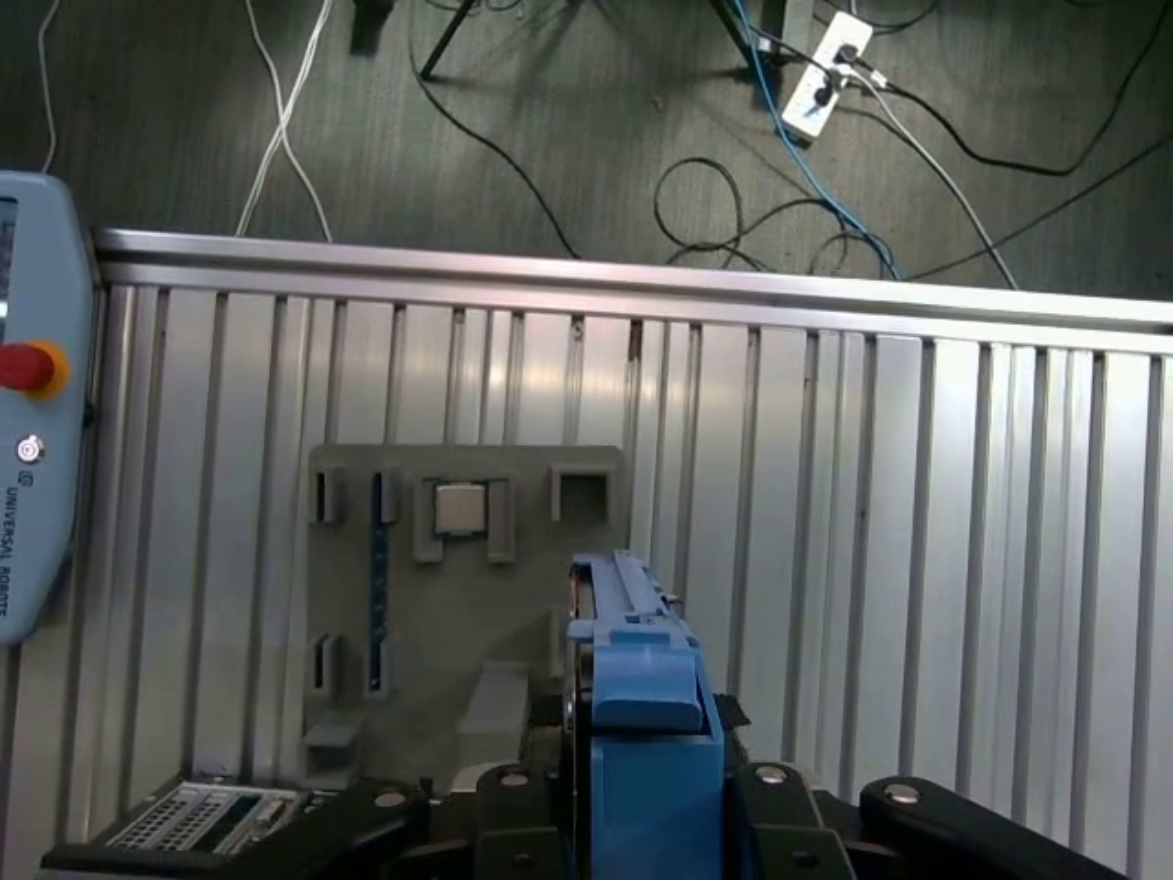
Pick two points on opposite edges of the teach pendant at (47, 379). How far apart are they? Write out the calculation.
Physical size ≈ 26.7 cm
Edge pixels: (47, 176), (47, 600)
Size in pixels = 600 − 176 = 424 px
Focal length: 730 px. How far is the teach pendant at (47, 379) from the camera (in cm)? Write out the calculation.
Distance = focal length × physical size / size in pixels = 730 × 26.7 / 424 = 46.0 cm
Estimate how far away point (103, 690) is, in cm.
48.1
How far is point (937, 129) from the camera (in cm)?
136.2
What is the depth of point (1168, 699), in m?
0.49
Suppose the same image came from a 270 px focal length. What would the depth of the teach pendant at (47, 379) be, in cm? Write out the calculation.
Distance = focal length × physical size / size in pixels = 270 × 26.7 / 424 = 17.0 cm
